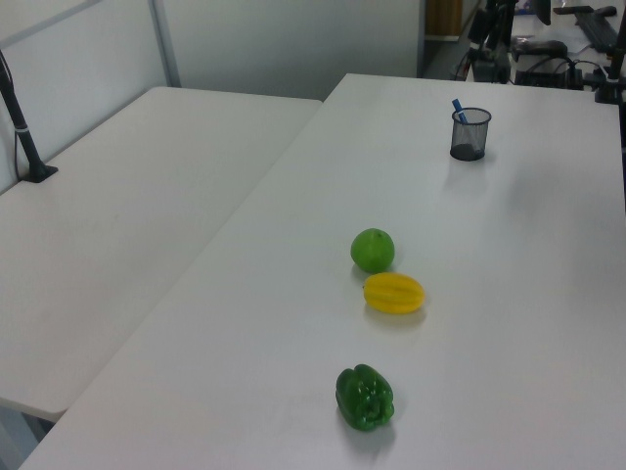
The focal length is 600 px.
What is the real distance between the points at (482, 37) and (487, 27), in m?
0.021
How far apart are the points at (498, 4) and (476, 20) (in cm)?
5.3
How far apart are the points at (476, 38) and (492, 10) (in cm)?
5.9
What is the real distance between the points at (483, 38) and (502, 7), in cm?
7.1
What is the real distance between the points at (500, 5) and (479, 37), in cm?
7.4
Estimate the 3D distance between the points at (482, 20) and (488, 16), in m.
0.013
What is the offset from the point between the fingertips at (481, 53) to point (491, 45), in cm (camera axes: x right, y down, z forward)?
2.7, -2.4, 2.4
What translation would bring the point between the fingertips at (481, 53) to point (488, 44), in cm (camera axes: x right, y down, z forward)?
2.2, -2.7, 2.7
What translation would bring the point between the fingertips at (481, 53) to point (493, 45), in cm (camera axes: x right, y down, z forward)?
3.1, -2.3, 2.1
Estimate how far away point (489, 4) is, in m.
1.139
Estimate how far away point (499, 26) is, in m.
1.232
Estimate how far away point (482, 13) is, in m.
1.125
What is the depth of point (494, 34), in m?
1.242
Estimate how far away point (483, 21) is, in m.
1.128
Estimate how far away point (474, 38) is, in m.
1.150
